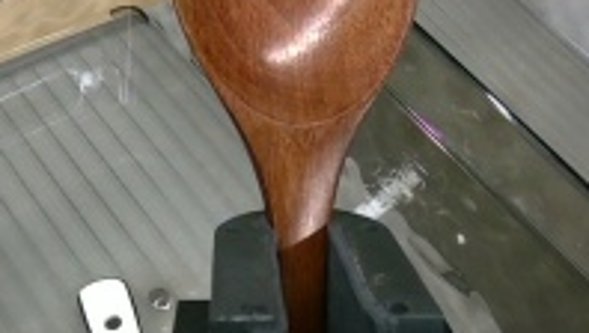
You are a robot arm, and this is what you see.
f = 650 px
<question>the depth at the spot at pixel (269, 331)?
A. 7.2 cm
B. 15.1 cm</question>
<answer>A</answer>
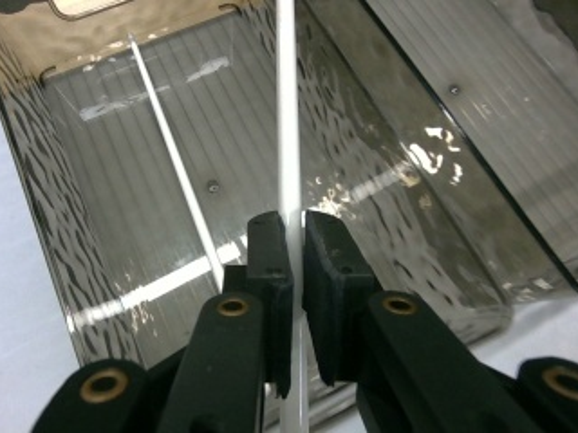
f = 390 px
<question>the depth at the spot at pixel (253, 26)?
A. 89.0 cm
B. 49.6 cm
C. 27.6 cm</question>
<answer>C</answer>
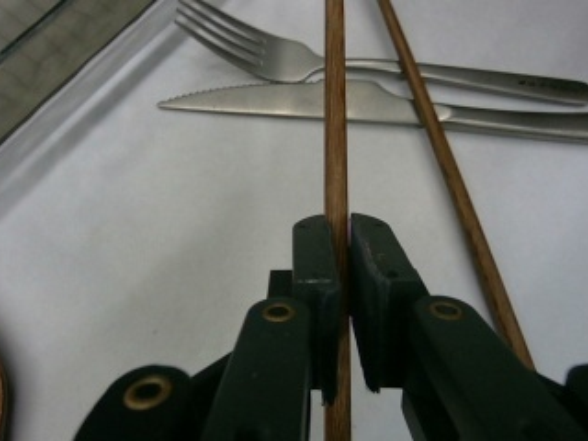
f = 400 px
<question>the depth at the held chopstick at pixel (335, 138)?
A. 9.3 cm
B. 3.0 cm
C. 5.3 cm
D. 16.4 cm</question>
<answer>A</answer>
